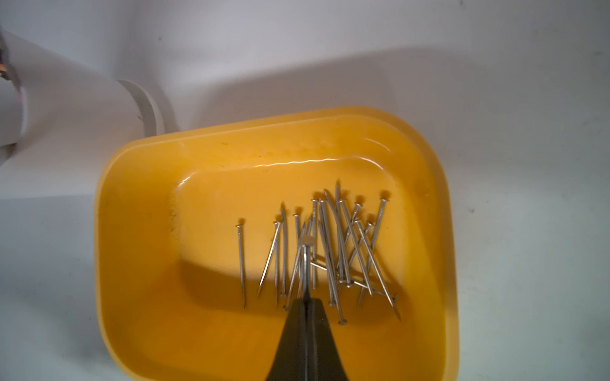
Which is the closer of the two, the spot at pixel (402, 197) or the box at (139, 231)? The spot at pixel (402, 197).
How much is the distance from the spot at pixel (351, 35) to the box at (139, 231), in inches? About 9 in.
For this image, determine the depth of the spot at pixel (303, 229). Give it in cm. About 18 cm.
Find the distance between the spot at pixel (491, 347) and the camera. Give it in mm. About 150 mm.
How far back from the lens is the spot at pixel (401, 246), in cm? About 16 cm.
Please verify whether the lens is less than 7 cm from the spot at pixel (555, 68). Nope.
